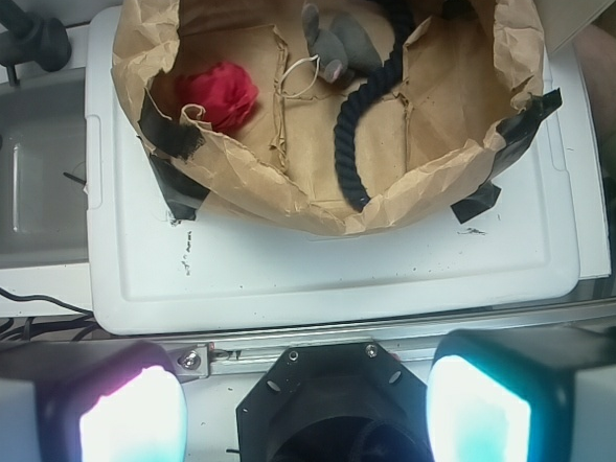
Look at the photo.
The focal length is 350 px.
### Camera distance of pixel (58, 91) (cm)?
31.2 centimetres

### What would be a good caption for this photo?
A taped-down paper bag holding a few soft objects, seen from above a gripper.

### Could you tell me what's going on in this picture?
A gripper camera looks down at an open brown paper bag taped onto a white plastic surface, with a grey plush toy, a crumpled red item and a dark rope inside.

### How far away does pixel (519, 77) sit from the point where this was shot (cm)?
19.5 centimetres

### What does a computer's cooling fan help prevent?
Overheating

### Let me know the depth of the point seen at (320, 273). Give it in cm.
28.0 centimetres

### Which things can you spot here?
Paper bag, grey plush toy, red crumpled item, dark rope, black tape, white plastic lid, grey bin, cables, gripper

